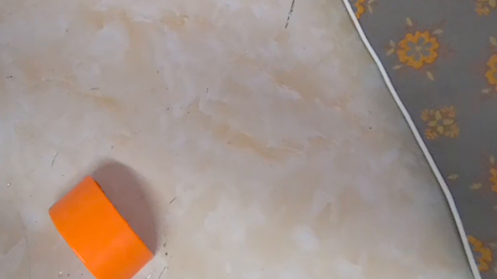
The span of the orange cap located at 99,236 from edge to edge is 31 mm.
From one end to the other, the orange cap located at 99,236 is roughly 60 mm.
Relative to the camera, the orange cap located at 99,236 sits at a depth of 264 mm.
